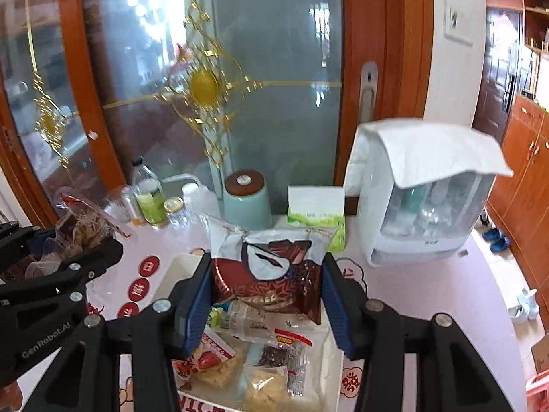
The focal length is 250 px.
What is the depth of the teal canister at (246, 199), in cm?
54.5
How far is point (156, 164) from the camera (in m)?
0.610
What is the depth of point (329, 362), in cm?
31.7
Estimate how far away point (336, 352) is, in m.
0.295
